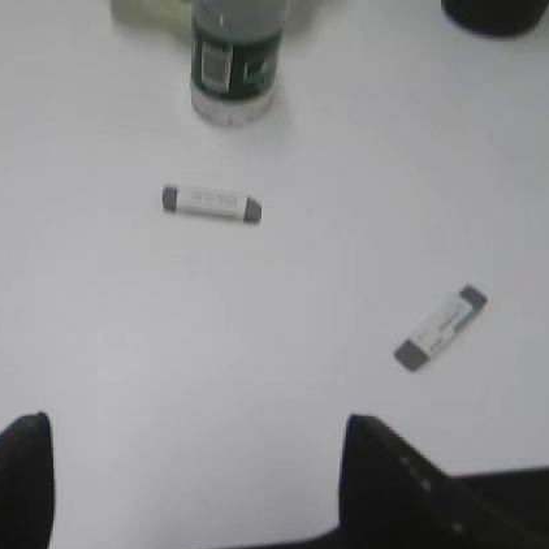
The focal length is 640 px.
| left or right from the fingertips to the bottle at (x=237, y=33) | right |
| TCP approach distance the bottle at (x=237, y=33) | 31.3 cm |
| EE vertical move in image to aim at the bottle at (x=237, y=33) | up |
